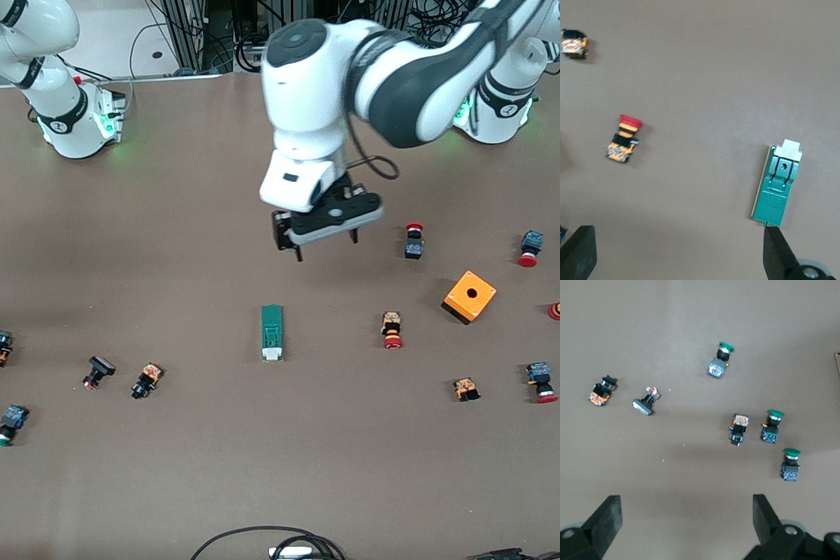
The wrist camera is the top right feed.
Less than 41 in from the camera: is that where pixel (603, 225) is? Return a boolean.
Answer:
true
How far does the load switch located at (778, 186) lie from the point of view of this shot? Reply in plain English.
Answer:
I'd estimate 17.3 in.
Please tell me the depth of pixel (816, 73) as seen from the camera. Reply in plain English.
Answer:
Roughly 19.0 in.
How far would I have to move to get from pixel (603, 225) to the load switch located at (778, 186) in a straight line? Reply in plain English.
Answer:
11.6 in
